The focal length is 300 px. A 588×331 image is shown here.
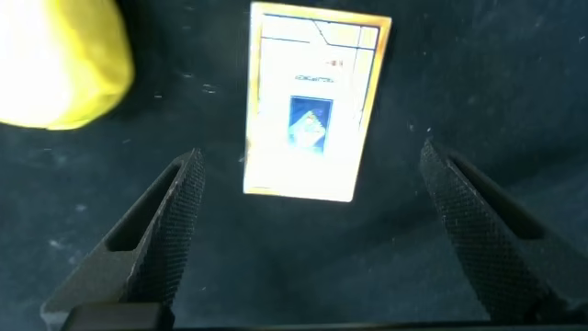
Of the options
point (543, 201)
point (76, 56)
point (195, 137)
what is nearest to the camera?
point (76, 56)

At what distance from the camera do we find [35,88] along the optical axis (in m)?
0.11

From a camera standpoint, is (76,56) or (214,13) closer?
(76,56)

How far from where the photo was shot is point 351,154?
15.4 cm

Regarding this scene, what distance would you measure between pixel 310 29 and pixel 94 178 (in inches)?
5.93

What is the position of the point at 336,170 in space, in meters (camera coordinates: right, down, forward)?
(0.026, 0.003, 0.157)

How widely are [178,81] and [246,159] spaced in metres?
0.05

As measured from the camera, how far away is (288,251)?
0.20m

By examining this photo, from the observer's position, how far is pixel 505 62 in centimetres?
15.1

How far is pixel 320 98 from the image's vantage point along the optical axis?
0.14 m

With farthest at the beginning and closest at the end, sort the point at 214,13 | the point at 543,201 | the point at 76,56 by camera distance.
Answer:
the point at 543,201, the point at 214,13, the point at 76,56

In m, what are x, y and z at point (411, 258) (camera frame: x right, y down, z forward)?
(0.085, 0.065, 0.204)

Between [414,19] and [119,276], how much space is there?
6.20 inches

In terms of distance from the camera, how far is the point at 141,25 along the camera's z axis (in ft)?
0.47

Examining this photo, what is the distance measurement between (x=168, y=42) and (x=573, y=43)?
0.20 metres

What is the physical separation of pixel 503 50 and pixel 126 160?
0.21m

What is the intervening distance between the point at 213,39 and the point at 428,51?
0.11 m

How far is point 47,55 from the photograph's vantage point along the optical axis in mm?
104

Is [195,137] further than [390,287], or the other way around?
[390,287]

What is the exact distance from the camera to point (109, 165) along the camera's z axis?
0.17 metres

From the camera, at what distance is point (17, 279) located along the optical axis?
21.1 cm

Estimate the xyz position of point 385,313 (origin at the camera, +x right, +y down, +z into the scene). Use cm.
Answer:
(7.4, 11.4, 22.5)

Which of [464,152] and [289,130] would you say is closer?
[289,130]
